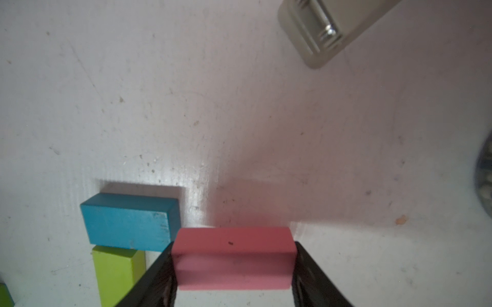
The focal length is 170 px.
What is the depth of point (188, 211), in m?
0.118
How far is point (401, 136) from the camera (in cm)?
8.9
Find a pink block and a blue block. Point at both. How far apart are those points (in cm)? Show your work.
Pink block: pixel (243, 258), depth ≈ 8.1 cm
Blue block: pixel (132, 222), depth ≈ 10.7 cm
Difference across the image ≈ 6.9 cm
Depth difference = 10.7 - 8.1 = 2.6 cm
Distance = √(difference across the image² + depth difference²) = √(6.9² + 2.6²) = 7.4 cm
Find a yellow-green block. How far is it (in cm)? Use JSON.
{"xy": [118, 263], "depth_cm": 12.1}
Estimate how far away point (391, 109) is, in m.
0.086
